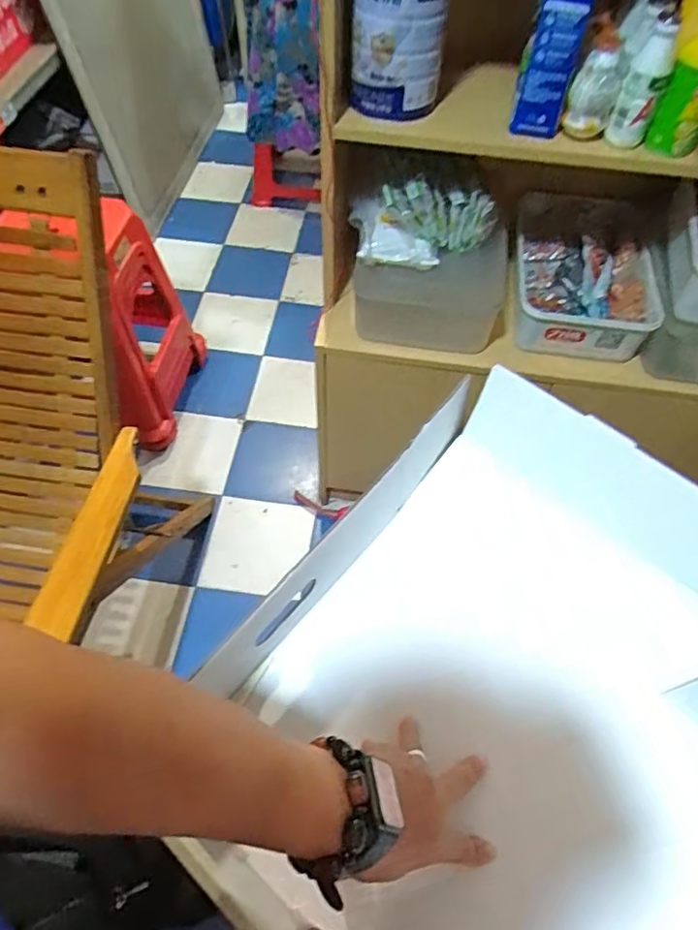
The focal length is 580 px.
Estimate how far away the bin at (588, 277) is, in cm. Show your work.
Edges: (590, 198), (591, 360)
Actual size ~ 29.1 cm
Size in pixels = sqrt((591 - 590)**2 + (360 - 198)**2) = 162 px
Distance from the camera = focal length * actual size / size in pixels = 580 * 29.1 / 162 = 104.2 cm
